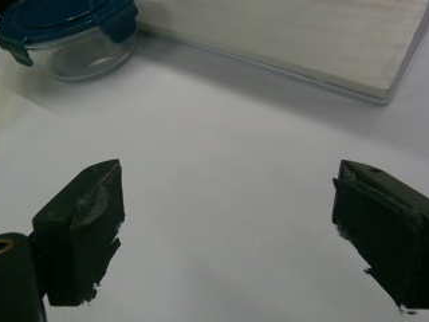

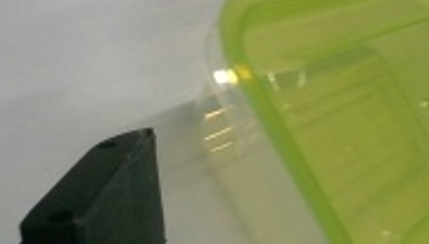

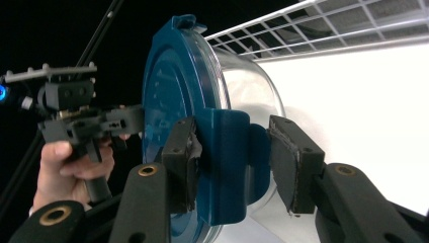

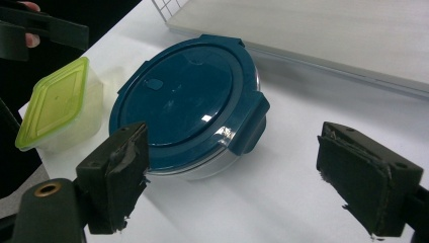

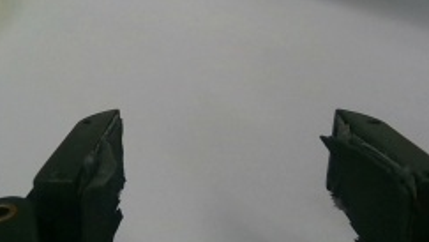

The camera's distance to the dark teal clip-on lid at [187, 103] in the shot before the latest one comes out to 186mm.
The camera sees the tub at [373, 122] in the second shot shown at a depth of 223mm.
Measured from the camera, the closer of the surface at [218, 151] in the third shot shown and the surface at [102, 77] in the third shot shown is the surface at [218, 151] in the third shot shown.
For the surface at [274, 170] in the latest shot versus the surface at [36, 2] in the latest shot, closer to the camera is the surface at [274, 170] in the latest shot.
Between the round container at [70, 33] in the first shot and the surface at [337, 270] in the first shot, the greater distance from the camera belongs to the round container at [70, 33] in the first shot.
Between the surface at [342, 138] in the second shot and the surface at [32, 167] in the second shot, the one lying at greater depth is the surface at [342, 138] in the second shot.
